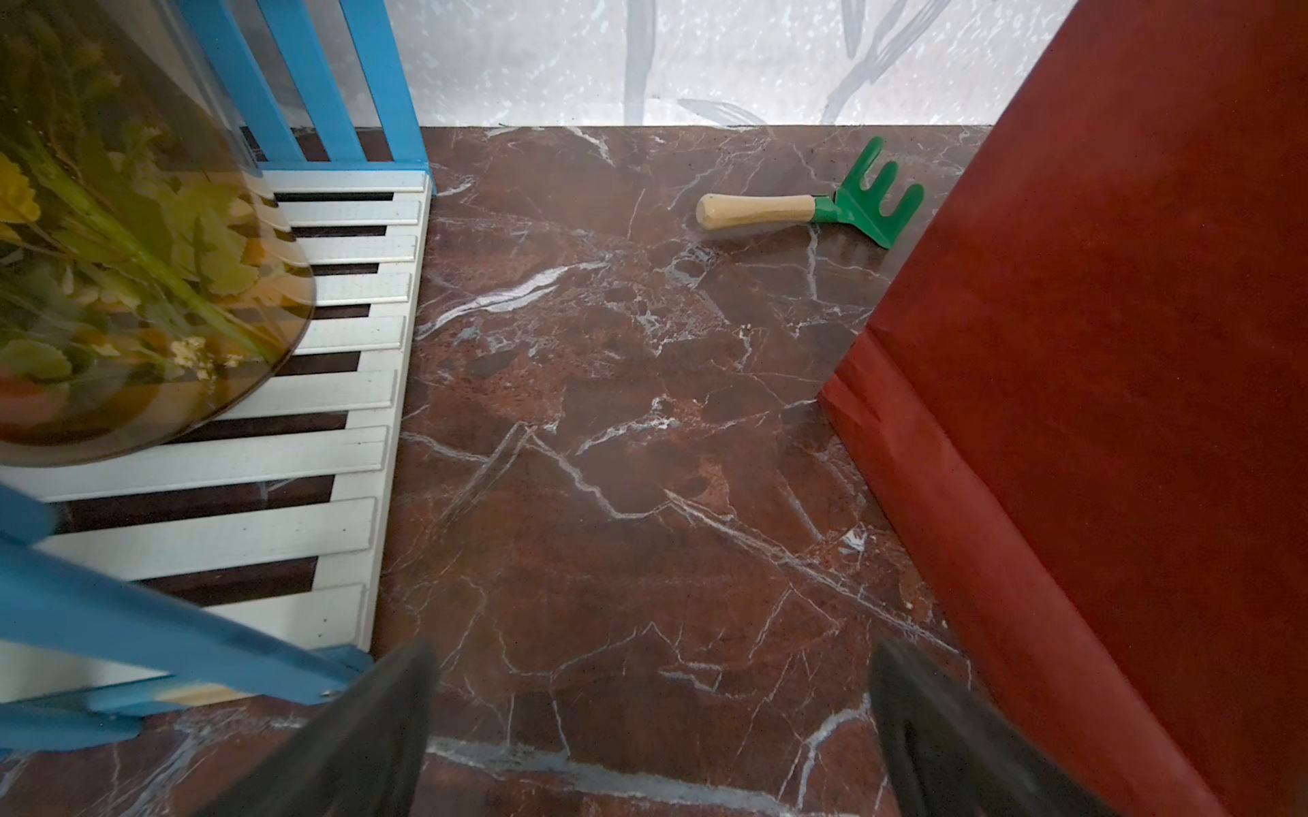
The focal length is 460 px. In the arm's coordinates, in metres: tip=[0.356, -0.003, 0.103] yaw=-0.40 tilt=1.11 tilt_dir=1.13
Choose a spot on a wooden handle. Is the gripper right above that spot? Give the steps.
Wooden handle: pixel (719, 211)
Going straight down, the gripper lands at: (628, 710)
Gap right in the image ≈ 0.052 m
Gap up in the image ≈ 0.265 m
Image right, in the arm's axes = (cos(yaw), sin(yaw)) = (cos(-0.40), sin(-0.40)) = (0.921, -0.389)
Image up, in the arm's axes = (-sin(yaw), cos(yaw)) = (0.389, 0.921)
Move = gap right * image right + gap up * image up = 0.052 * (0.921, -0.389) + 0.265 * (0.389, 0.921) = (0.151, 0.224) m
Goal = tip + move = (0.356, -0.003) + (0.151, 0.224) = (0.507, 0.221) m
Distance to move = sqrt(0.151^2 + 0.224^2) = 0.270 m
Lined up (within 0.02 m)? 0.270 >= 0.02, so no
